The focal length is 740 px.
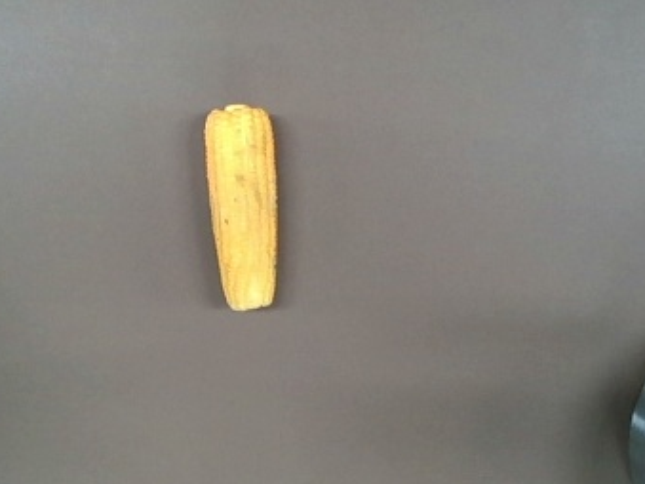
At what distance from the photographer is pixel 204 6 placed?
562 mm

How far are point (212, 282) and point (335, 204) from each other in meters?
0.118

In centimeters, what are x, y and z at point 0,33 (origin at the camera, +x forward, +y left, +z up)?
(55.4, 24.8, 16.1)

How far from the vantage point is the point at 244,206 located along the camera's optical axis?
54.0 centimetres

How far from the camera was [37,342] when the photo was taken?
23.28 inches

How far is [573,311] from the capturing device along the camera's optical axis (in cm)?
61.9

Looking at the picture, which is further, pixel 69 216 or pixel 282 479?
pixel 282 479

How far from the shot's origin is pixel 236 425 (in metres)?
0.613

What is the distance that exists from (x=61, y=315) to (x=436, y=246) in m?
0.310

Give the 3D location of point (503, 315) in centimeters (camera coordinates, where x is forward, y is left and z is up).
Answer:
(61.5, -14.8, -6.0)

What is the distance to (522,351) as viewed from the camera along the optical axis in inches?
24.44

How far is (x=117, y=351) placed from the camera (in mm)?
597

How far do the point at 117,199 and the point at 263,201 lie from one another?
0.125 meters

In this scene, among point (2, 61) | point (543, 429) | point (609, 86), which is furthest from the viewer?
point (543, 429)

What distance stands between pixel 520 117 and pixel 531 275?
0.128 metres

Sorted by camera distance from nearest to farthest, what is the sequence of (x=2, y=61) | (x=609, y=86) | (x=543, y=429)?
(x=2, y=61)
(x=609, y=86)
(x=543, y=429)

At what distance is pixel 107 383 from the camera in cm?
60.0

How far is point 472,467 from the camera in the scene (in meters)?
0.633

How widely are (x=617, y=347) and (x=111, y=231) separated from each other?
0.428 meters

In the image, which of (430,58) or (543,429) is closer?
(430,58)

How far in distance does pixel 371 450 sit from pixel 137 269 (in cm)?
24.7

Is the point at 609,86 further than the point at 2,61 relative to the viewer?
Yes

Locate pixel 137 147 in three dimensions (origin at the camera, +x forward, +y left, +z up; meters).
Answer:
(0.574, 0.146, 0.074)
